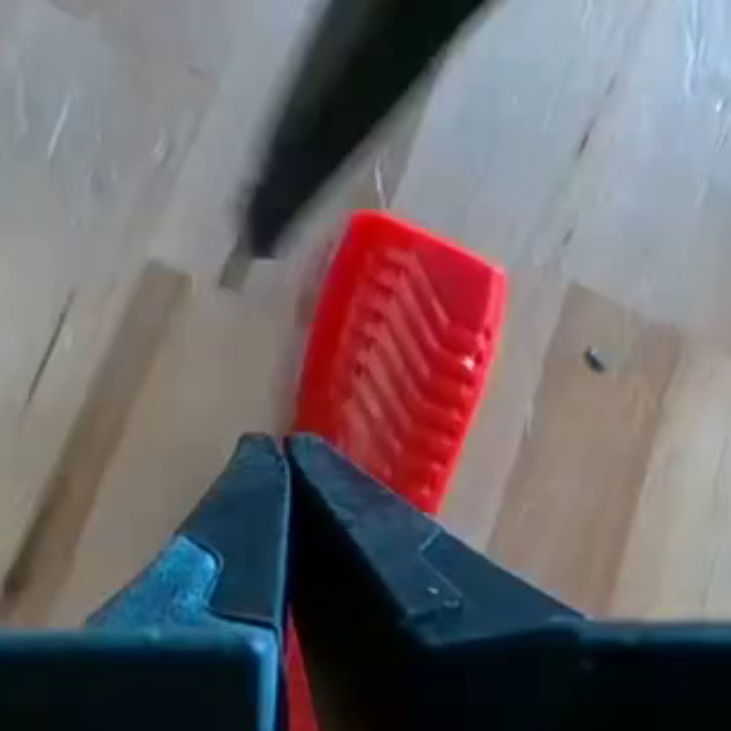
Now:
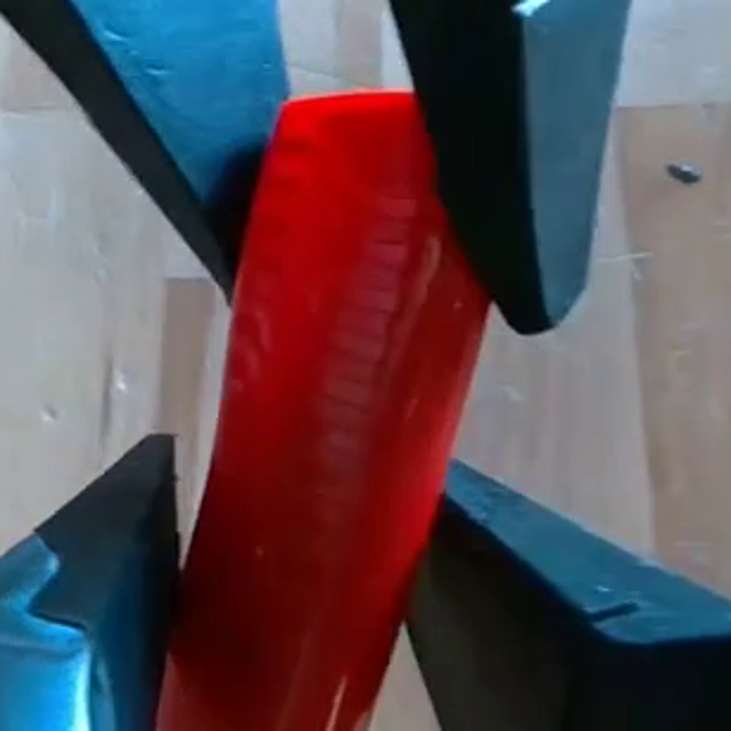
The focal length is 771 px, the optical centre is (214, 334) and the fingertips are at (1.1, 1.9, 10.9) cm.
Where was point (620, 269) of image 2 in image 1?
[520, 418]
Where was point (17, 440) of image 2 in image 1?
out of view
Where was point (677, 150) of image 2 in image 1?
[600, 340]
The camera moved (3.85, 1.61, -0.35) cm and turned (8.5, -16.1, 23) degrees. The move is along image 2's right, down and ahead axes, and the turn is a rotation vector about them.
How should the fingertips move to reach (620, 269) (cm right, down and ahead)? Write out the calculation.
Match in image 1: (520, 418)
Lens distortion: small
Without the rotation = (520, 418) rotated by (-8.5, 16.1, -23) degrees = (850, 358)
Shift in x = 850 - 620 = 230 px
Pixels from centre = 850 - 214 = 636 px
Depth = (focal length * move right - pixels from centre * move ahead) / shift = (771 * 3.85 - 636 * (-0.35)) / 230 = (2968.35 - (-222.6)) / 230 = 3190.95 / 230 = 13.9 cm
Right of the camera = (x - centre x) * depth / focal length = (620 - 214) * 13.9 / 771 = 7.3 cm
Down from the camera = (y - centre y) * depth / focal length = (269 - 334) * 13.9 / 771 = -1.2 cm
From the fingertips = (right, down, depth) - fingertips = (7.3, -1.2, 13.9) - (1.1, 1.9, 10.9) = (6.2, -3.1, 3.0) cm
Between the fingers? no
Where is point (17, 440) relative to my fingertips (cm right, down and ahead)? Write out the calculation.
Match in image 1: out of view, so can't triangulate
Depth by eye: about 15.3 cm
Right of the camera = (x - centre x) * depth / focal length = (17 - 214) * 15.3 / 771 = -3.9 cm
Down from the camera = (y - centre y) * depth / focal length = (440 - 334) * 15.3 / 771 = 2.1 cm
From the fingertips = (right, down, depth) - fingertips = (-3.9, 2.1, 15.3) - (1.1, 1.9, 10.9) = (-5.0, 0.2, 4.4) cm
Between the fingers? no
